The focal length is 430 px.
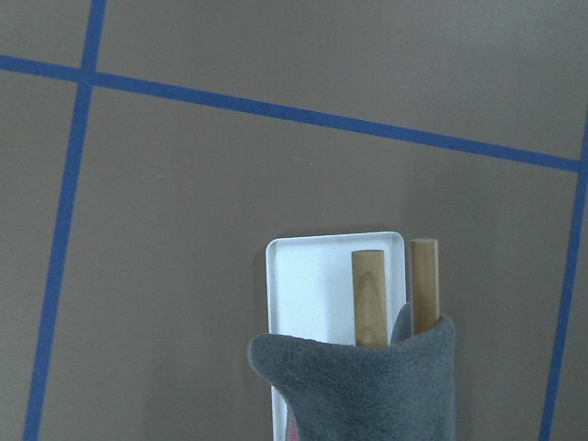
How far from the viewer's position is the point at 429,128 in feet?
1.105

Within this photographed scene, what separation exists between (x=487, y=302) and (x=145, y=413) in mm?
276

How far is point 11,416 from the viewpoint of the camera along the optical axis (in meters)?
0.291

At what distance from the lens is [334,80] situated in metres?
0.324

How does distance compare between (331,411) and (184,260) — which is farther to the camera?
(184,260)

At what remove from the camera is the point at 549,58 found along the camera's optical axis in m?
0.352

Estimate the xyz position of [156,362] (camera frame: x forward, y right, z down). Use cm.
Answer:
(30.6, -9.9, 10.0)

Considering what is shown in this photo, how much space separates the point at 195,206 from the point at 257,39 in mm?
131

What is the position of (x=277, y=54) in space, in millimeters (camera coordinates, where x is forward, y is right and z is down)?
(317, -13, -125)

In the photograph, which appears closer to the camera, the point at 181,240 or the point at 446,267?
the point at 181,240

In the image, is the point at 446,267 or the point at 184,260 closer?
the point at 184,260

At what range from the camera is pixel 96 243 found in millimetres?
299

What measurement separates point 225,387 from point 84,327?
0.354 feet

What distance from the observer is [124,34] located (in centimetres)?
30.0

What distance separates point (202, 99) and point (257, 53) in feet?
0.175

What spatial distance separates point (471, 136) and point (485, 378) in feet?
0.647

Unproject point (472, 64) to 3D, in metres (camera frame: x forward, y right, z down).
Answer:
(0.342, 0.143, -0.127)

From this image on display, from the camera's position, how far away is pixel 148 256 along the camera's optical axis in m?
0.304

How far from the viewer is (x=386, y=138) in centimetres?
33.1

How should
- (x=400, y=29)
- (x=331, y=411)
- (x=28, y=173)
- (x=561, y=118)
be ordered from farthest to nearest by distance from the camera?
(x=561, y=118), (x=400, y=29), (x=28, y=173), (x=331, y=411)

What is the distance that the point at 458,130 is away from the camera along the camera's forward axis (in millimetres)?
341

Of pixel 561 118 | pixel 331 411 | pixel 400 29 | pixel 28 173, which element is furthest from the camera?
pixel 561 118

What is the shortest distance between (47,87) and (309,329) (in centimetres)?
25.1
